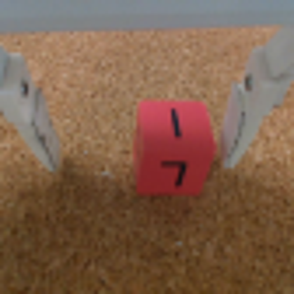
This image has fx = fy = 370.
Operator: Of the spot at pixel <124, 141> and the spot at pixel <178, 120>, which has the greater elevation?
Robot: the spot at pixel <178, 120>
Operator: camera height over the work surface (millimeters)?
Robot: 159 mm
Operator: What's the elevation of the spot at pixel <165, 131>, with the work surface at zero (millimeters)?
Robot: 36 mm
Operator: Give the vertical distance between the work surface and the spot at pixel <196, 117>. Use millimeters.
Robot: 37 mm
